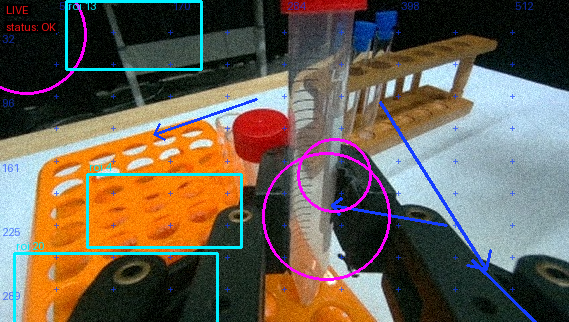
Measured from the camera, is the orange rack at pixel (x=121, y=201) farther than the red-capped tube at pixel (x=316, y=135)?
Yes.
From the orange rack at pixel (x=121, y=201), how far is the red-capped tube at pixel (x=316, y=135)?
~15.2 centimetres.
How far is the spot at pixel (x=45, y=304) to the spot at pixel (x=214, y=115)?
~26.7 centimetres.
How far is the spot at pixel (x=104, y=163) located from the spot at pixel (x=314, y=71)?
~19.8 centimetres.
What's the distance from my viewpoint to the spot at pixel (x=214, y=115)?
~36.3 centimetres.
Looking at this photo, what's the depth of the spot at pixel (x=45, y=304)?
~12.5 centimetres.
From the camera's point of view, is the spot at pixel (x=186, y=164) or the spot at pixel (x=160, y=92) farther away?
The spot at pixel (x=160, y=92).
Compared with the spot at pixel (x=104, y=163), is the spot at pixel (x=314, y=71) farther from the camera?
No.
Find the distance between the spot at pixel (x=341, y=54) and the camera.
~6.6 centimetres.
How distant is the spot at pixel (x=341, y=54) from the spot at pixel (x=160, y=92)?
~204.3 centimetres.
